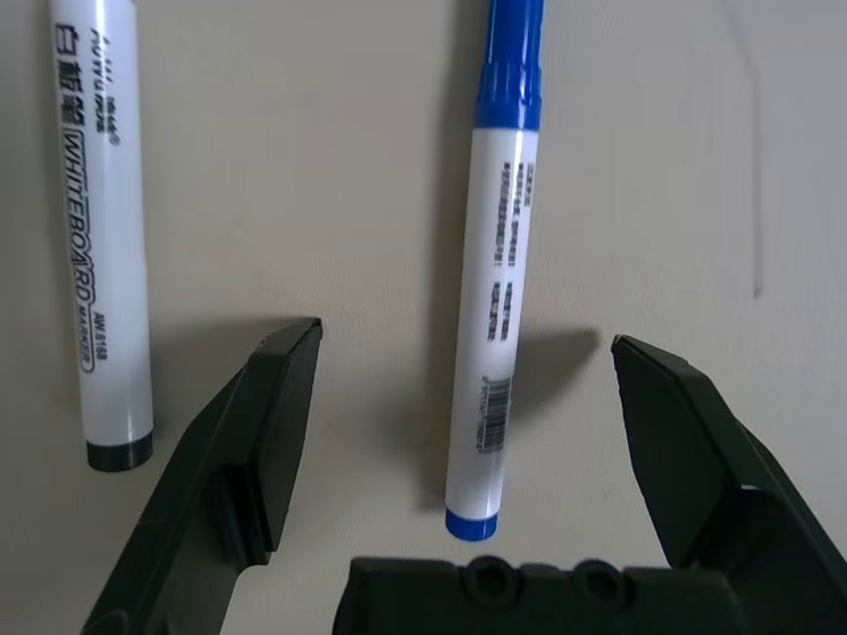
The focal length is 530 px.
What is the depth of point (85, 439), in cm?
12.9
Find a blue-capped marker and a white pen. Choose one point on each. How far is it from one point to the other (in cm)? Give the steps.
Blue-capped marker: pixel (500, 188), depth ≈ 11.7 cm
White pen: pixel (95, 49), depth ≈ 10.7 cm
Difference across the image ≈ 8.8 cm
Depth difference = 11.7 - 10.7 = 1.0 cm
Straight-line distance = sqrt(difference across the image^2 + depth difference^2) = sqrt(8.8^2 + 1.0^2) = 8.9 cm
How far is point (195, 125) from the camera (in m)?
0.121
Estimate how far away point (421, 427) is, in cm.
14.2
